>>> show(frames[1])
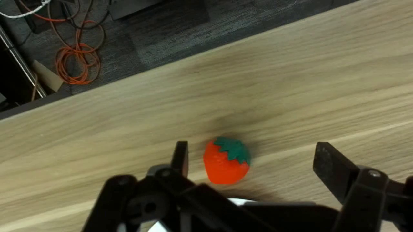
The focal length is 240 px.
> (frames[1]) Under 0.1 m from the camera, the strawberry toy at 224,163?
No
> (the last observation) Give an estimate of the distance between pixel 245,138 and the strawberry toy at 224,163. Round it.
About 0.05 m
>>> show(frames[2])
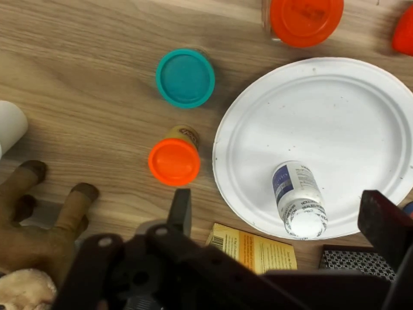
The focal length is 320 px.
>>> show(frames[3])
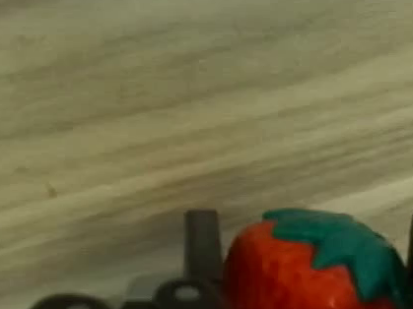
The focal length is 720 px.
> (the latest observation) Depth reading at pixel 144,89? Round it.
About 0.19 m
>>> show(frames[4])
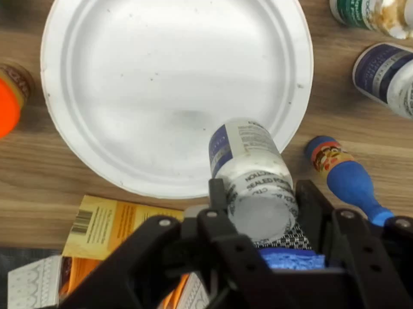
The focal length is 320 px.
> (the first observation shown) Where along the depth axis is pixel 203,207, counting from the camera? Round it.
About 0.08 m
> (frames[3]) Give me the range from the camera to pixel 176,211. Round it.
About 0.21 m
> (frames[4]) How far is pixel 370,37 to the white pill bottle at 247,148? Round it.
About 0.18 m
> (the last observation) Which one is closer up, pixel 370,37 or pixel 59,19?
Pixel 59,19
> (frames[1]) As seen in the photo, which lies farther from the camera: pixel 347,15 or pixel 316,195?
Pixel 316,195
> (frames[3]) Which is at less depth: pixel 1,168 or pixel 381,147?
Pixel 1,168
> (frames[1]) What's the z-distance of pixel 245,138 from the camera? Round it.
About 0.25 m
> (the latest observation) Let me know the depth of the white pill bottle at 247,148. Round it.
About 0.18 m
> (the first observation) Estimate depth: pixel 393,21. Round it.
About 0.21 m
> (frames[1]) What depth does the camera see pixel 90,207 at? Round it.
About 0.28 m
